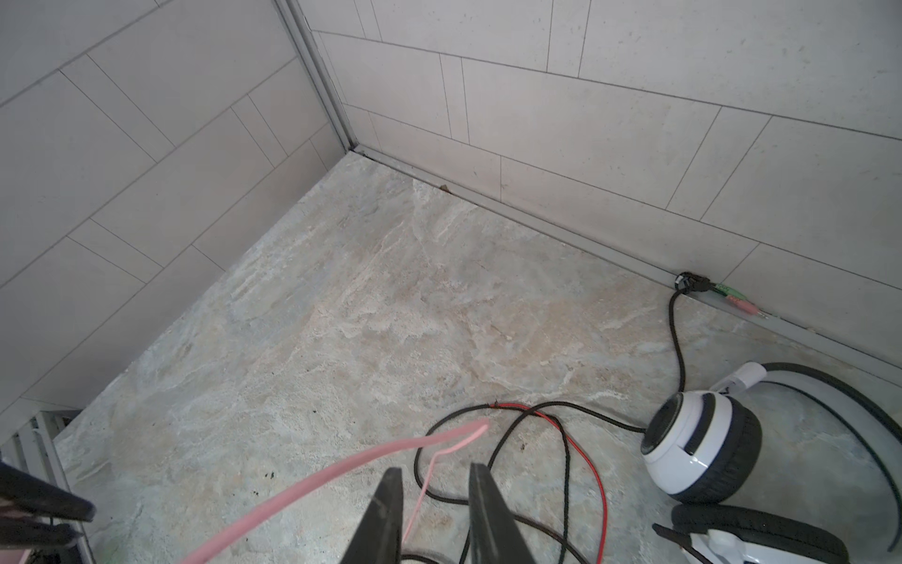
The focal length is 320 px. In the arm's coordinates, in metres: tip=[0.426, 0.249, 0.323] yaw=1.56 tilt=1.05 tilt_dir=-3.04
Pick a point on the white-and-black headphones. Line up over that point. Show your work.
White-and-black headphones: at (703, 435)
Where the gripper would land: (486, 511)
Gap right in the picture ≈ 0.187 m
Gap up in the picture ≈ 0.045 m
Picture right, in the arm's axes = (cos(yaw), sin(yaw)) = (cos(1.56), sin(1.56)) = (0.011, 1.000)
Picture up, in the arm's axes = (-sin(yaw), cos(yaw)) = (-1.000, 0.011)
Move = gap right × picture right + gap up × picture up = 0.187 × (0.011, 1.000) + 0.045 × (-1.000, 0.011) = (-0.043, 0.187) m
New position = tip + move = (0.426, 0.249) + (-0.043, 0.187) = (0.383, 0.436) m
Distance to move = √((-0.043)² + 0.187²) = 0.192 m
Already lined up (within 0.02 m)? 0.192 ≥ 0.02, so no
